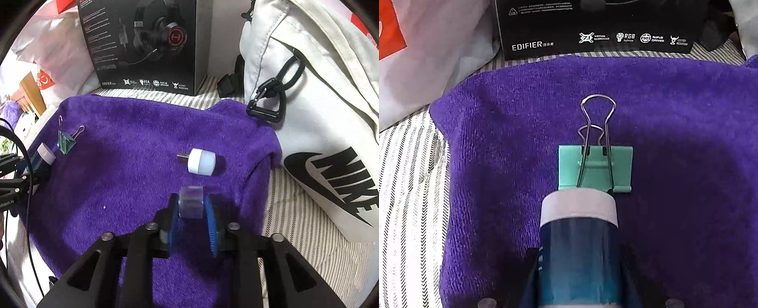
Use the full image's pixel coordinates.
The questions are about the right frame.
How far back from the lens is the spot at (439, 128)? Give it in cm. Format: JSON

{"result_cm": 15.2}

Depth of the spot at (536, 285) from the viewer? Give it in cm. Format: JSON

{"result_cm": 9.0}

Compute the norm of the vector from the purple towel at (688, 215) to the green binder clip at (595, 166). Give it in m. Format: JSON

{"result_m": 0.061}

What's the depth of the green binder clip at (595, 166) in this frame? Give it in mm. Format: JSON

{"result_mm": 137}

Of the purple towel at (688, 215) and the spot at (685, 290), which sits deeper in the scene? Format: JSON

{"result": "purple towel at (688, 215)"}

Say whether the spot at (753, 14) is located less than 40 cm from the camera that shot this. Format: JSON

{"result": true}

